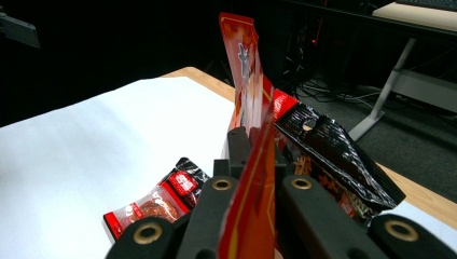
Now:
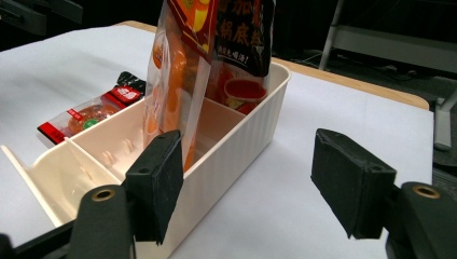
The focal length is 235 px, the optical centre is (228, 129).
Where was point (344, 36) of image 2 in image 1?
[407, 81]
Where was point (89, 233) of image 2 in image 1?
on the gripper
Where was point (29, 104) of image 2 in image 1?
[98, 176]
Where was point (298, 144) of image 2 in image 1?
out of view
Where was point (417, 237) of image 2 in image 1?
on the gripper
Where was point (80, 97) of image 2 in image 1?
[141, 175]
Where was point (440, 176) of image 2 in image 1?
out of view
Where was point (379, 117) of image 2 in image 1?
out of view
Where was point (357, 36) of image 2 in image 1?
[423, 83]
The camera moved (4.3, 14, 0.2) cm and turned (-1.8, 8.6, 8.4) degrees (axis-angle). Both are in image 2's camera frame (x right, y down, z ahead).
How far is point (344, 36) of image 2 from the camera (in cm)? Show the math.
Same point in image 1: (407, 81)
Lens distortion: small
Without the rotation = (407, 81) rotated by (1.8, -8.6, -8.4) degrees = (350, 57)
Parallax in y = 57 - 36 = 21 px
Pixels from centre = 57 - 129 = -72 px
Depth = (focal length × move down - pixels from centre × move ahead) / parallax = (235 × 14 - (-72) × 0.2) / 21 = (3290 - (-14.4)) / 21 = 3304.4 / 21 = 157.4 cm
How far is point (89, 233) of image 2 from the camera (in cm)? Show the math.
Same point in image 1: it moves with the camera, so can't triangulate
Depth ≈ 5.1 cm
